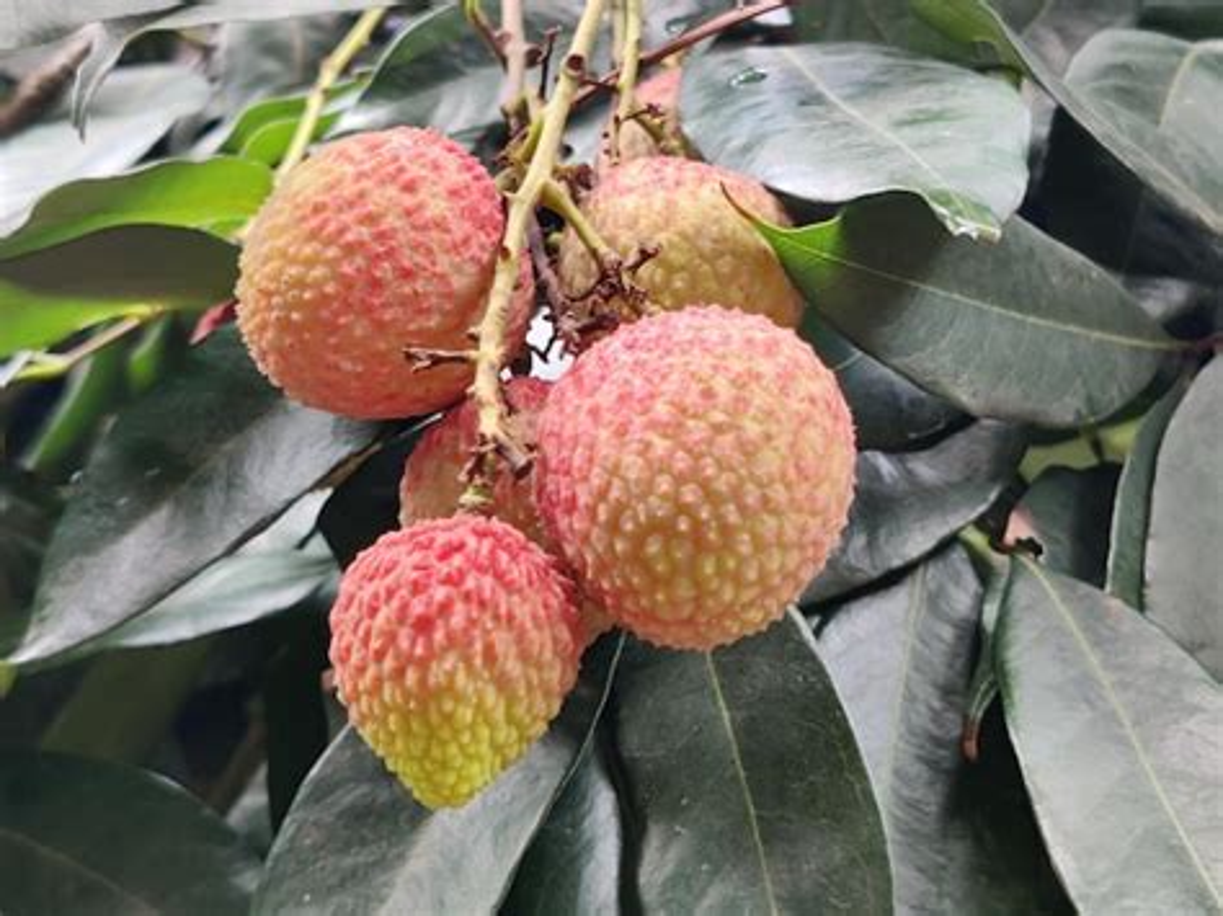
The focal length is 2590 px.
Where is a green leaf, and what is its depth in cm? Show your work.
Location: (979, 310)
Endpoints: (762, 228), (1154, 372)
Span in pixels = √((1154 − 762)² + (372 − 228)²) = 418 px
Actual span ≈ 4.7 cm
Distance from the camera = focal length × actual span / span in pixels = 2590 × 4.7 / 418 = 29.1 cm
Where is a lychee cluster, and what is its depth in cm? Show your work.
Location: (610, 442)
Endpoints: (445, 138), (558, 710)
Span in pixels = √((558 − 445)² + (710 − 138)²) = 583 px
Actual span ≈ 5.9 cm
Distance from the camera = focal length × actual span / span in pixels = 2590 × 5.9 / 583 = 26.2 cm
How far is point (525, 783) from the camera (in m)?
0.28
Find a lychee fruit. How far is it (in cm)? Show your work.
Location: (695, 473)
Endpoints: (669, 646), (721, 308)
Span in pixels = √((721 − 669)² + (646 − 308)²) = 342 px
Actual span ≈ 3.4 cm
Distance from the camera = focal length × actual span / span in pixels = 2590 × 3.4 / 342 = 25.7 cm
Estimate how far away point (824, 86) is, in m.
0.31
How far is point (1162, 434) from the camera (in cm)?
31.0
